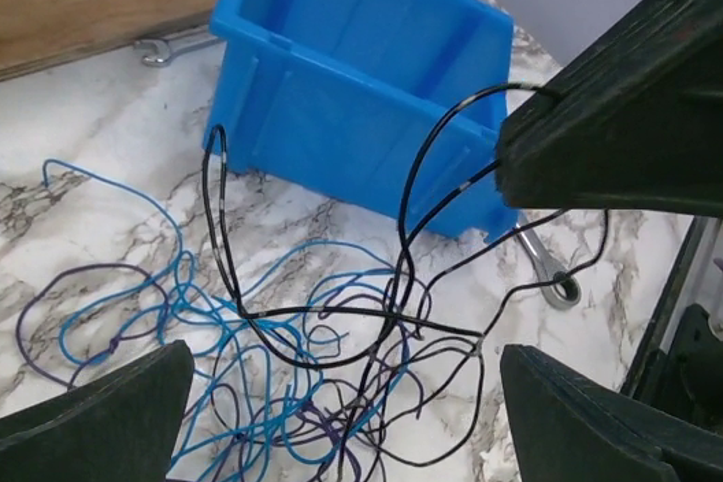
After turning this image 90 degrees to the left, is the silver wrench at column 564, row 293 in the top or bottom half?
top
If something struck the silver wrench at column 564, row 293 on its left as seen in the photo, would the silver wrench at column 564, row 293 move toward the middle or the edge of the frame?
the edge
